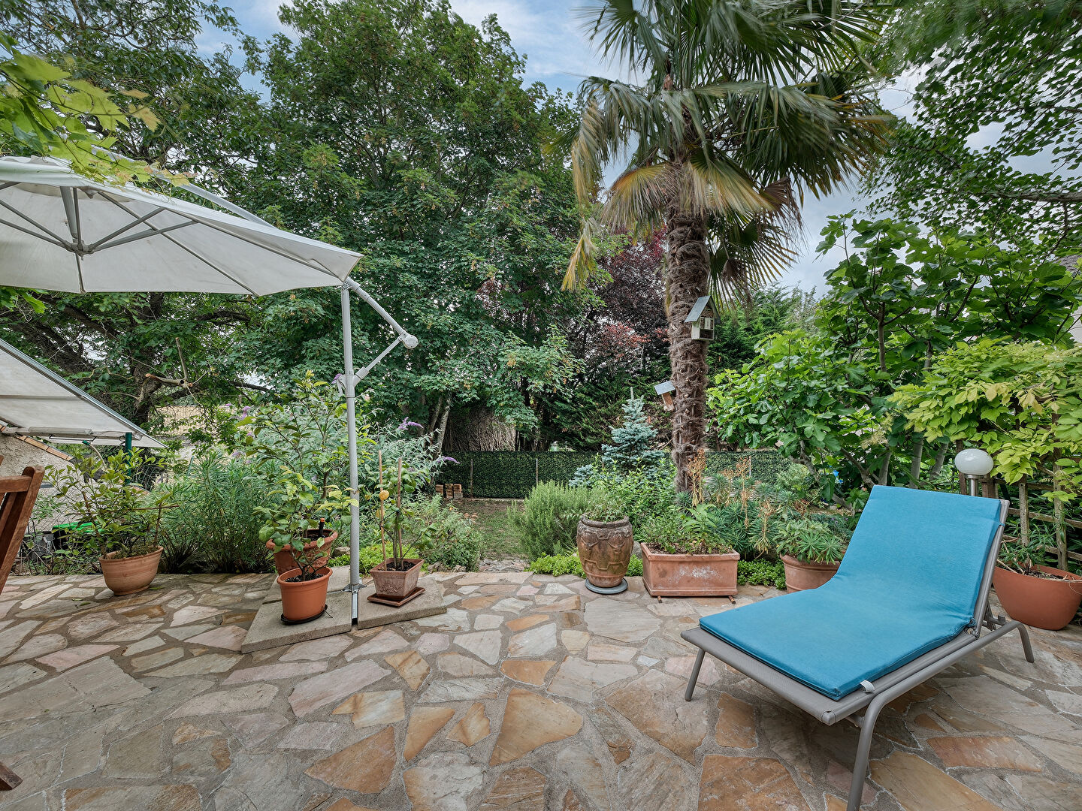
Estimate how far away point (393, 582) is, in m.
2.99
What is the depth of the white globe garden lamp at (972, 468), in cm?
241.0
